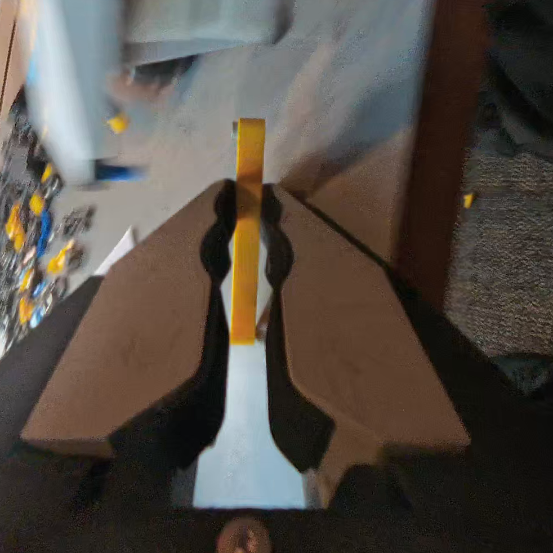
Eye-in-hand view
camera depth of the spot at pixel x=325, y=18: 5.5 inches.
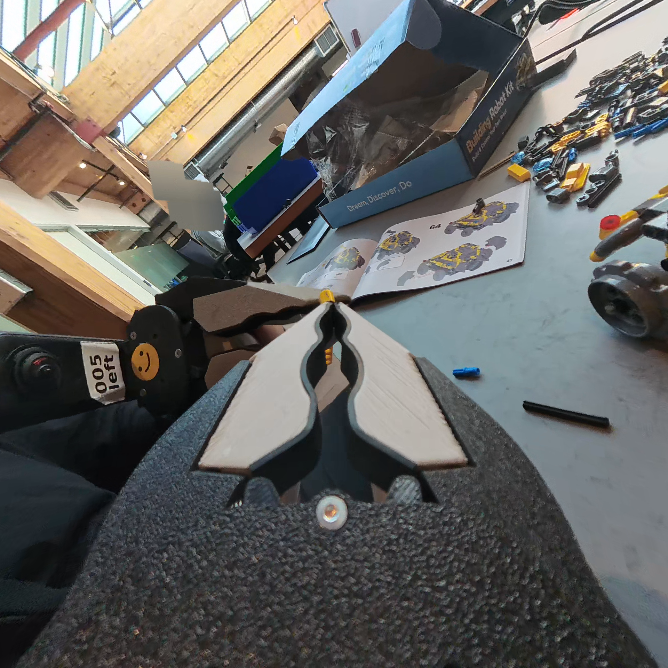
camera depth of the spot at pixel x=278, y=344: 4.1 inches.
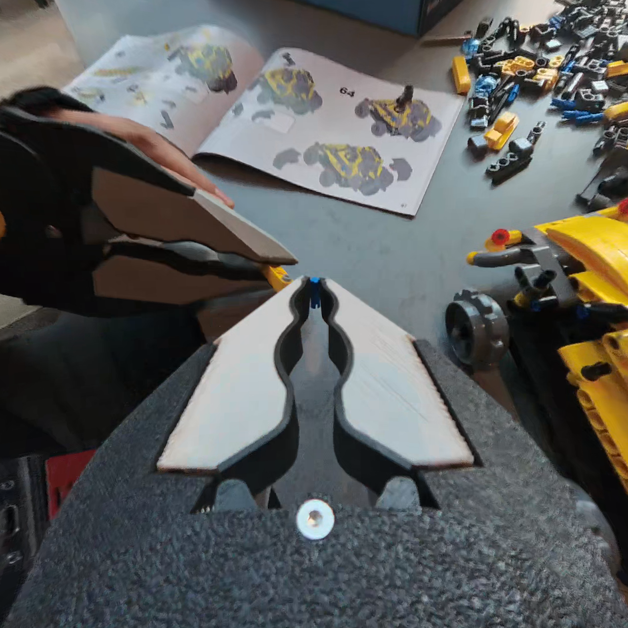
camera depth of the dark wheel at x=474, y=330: 5.5 inches.
